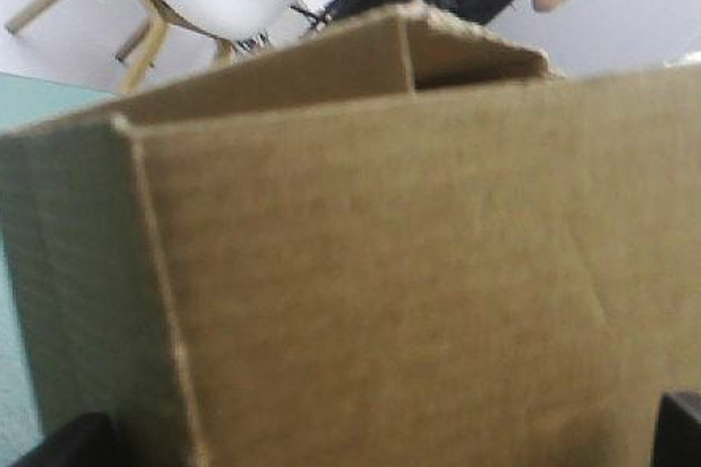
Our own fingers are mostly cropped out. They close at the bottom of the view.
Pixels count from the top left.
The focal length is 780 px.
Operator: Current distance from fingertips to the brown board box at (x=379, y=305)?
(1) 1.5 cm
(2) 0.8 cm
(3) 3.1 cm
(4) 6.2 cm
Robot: (3)
